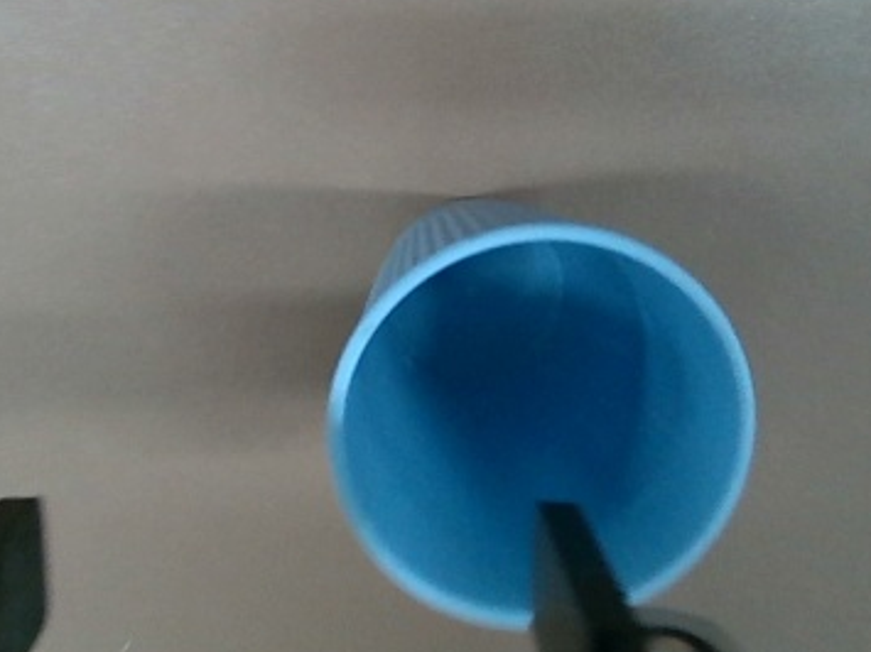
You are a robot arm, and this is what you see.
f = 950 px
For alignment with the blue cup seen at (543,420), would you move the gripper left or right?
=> right
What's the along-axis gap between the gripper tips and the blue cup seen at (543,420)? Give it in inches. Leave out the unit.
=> 3.3
